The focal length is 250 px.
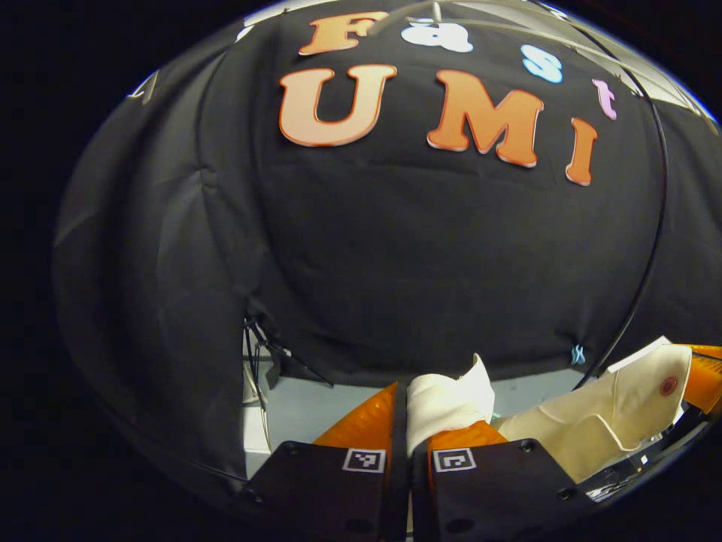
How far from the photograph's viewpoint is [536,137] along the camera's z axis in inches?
17.04

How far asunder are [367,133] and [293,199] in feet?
0.907

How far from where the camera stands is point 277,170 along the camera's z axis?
582 mm

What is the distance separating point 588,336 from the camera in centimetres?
70.1

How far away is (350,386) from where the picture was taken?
0.977 metres

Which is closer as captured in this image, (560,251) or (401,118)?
(401,118)

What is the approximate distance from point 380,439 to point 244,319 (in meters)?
0.800

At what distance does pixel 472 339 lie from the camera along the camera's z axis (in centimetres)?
85.4

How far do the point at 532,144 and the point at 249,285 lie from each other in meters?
0.984

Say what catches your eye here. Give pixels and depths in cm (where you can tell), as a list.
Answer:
- pale floor (304, 410): 83.0 cm
- cream garment (605, 418)

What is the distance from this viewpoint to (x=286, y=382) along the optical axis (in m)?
0.971

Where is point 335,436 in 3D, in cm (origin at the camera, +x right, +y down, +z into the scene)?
(-1.5, 7.8, 7.8)

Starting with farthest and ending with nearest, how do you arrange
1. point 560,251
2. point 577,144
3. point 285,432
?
1. point 285,432
2. point 560,251
3. point 577,144

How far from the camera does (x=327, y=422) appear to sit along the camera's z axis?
30.78 inches

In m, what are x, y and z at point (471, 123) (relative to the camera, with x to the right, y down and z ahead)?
(0.254, -0.433, 0.454)

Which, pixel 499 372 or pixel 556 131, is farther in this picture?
pixel 499 372

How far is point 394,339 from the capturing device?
886mm

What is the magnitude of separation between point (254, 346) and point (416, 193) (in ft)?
2.719
